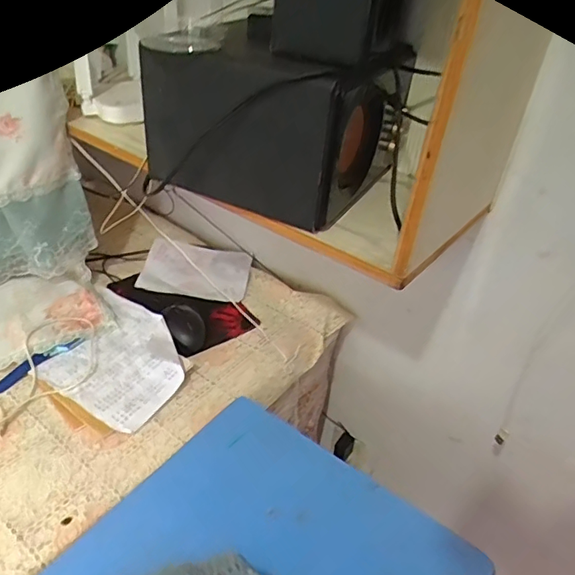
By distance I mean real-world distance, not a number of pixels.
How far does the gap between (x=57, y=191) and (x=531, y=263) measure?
747mm

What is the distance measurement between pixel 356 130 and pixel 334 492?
45.2 cm

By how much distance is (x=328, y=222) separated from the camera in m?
0.600

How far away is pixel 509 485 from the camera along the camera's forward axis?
93.3 centimetres

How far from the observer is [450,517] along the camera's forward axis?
1072mm

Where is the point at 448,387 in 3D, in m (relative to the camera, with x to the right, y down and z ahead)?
(0.285, 0.178, 0.901)

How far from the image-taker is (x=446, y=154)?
0.741 metres

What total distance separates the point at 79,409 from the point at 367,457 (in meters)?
0.660

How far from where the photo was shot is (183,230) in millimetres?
1131

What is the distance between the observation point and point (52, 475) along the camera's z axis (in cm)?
66.1

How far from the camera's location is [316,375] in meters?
0.981

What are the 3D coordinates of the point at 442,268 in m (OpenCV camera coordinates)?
(0.245, -0.030, 0.807)

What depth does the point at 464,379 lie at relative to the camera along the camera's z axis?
872 mm

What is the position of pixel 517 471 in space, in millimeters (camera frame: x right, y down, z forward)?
(406, 324, 898)

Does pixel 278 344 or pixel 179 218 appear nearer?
pixel 278 344

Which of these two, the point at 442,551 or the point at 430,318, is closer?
the point at 442,551

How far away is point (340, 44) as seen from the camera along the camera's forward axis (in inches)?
20.09

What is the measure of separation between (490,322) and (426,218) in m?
0.193

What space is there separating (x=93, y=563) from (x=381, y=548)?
1.110ft

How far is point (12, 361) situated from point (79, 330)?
0.352ft

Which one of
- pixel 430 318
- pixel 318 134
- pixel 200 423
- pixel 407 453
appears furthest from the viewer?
pixel 407 453

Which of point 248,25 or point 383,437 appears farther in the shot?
point 383,437

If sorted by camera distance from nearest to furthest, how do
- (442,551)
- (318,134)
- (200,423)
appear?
(318,134)
(442,551)
(200,423)
